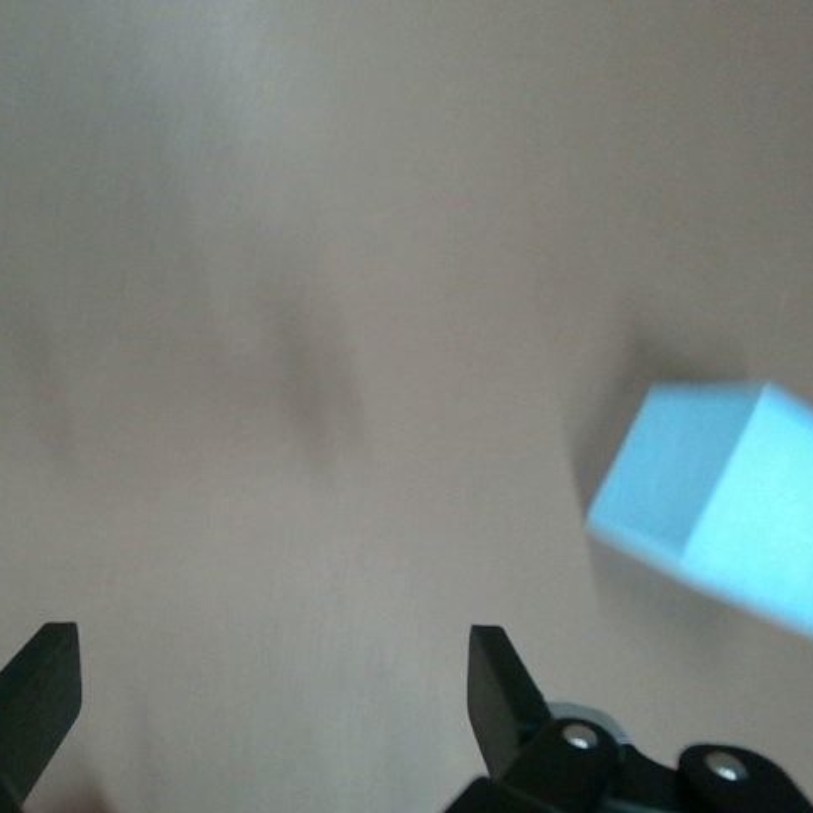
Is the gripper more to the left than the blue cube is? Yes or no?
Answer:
yes
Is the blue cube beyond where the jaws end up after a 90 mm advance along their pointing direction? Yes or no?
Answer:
no
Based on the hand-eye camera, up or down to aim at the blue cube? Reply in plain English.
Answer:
Camera frame says up.
